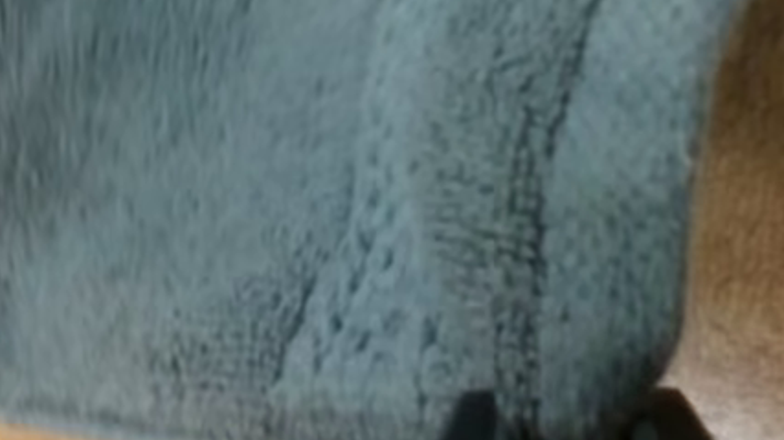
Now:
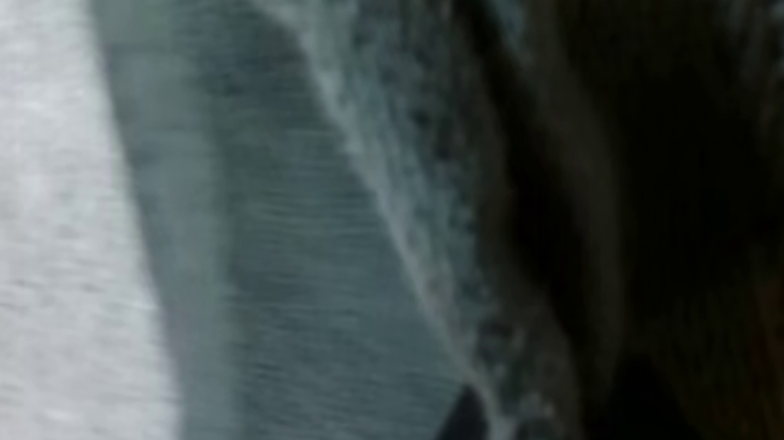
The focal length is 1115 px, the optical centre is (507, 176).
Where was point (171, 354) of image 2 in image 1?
out of view
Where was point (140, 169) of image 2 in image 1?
out of view
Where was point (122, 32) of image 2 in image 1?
out of view
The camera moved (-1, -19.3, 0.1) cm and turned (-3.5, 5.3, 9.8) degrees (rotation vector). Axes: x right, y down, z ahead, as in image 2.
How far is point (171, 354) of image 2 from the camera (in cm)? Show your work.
Same point in image 1: out of view, so can't triangulate
Estimated depth ≈ 17.6 cm
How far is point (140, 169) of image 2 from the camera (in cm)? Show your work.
Same point in image 1: out of view, so can't triangulate
Estimated depth ≈ 17.0 cm
